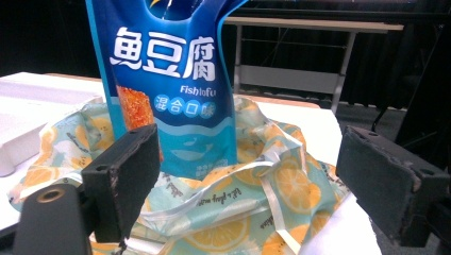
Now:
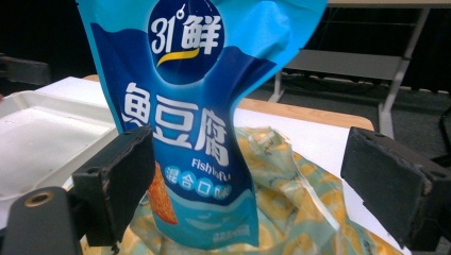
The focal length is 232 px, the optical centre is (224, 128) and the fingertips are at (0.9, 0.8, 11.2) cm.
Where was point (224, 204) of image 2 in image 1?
[209, 126]
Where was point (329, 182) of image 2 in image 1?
[291, 127]
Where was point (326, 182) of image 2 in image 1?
[288, 128]
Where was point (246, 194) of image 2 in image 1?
[227, 122]
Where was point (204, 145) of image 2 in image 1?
[192, 71]
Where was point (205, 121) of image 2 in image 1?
[193, 50]
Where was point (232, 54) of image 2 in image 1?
out of view
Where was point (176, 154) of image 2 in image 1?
[165, 83]
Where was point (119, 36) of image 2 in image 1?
out of view
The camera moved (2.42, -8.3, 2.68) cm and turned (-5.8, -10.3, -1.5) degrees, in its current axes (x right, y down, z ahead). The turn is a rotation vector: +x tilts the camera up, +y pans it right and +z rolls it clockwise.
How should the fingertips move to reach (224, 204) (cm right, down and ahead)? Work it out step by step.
Match in image 1: (209, 126)
Lens distortion: small
Without the rotation = (209, 126) rotated by (5.8, 10.3, 1.5) degrees = (251, 102)
Disparity in y = 102 − 204 = -102 px
Pixels from centre = 102 − 128 = -26 px
Depth = (focal length × move down − pixels from centre × move ahead) ÷ disparity = (232 × (-8.3) − (-26) × 2.68) ÷ (-102) = (-1925.6 − (-69.68)) ÷ (-102) = -1855.92 ÷ (-102) = 18.2 cm
Right of the camera = (x − centre x) × depth ÷ focal length = (224 − 224) × 18.2 ÷ 232 = 0.0 cm
Down from the camera = (y − centre y) × depth ÷ focal length = (204 − 128) × 18.2 ÷ 232 = 6.0 cm
Offset = (right, down, depth) − fingertips = (0.0, 6.0, 18.2) − (0.9, 0.8, 11.2) = (-0.9, 5.2, 7.0) cm
If I closed now, would that point be between the fingertips? no
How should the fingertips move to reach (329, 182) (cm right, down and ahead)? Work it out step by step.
Match in image 1: (291, 127)
Lens distortion: small
Without the rotation = (291, 127) rotated by (5.8, 10.3, 1.5) degrees = (340, 105)
Disparity in y = 105 − 182 = -77 px
Pixels from centre = 105 − 128 = -23 px
Depth = (focal length × move down − pixels from centre × move ahead) ÷ disparity = (232 × (-8.3) − (-23) × 2.68) ÷ (-77) = (-1925.6 − (-61.64)) ÷ (-77) = -1863.96 ÷ (-77) = 24.2 cm
Right of the camera = (x − centre x) × depth ÷ focal length = (329 − 224) × 24.2 ÷ 232 = 11.0 cm
Down from the camera = (y − centre y) × depth ÷ focal length = (182 − 128) × 24.2 ÷ 232 = 5.6 cm
Offset = (right, down, depth) − fingertips = (11.0, 5.6, 24.2) − (0.9, 0.8, 11.2) = (10.1, 4.8, 13.0) cm
If I closed now, would that point be between the fingertips? no
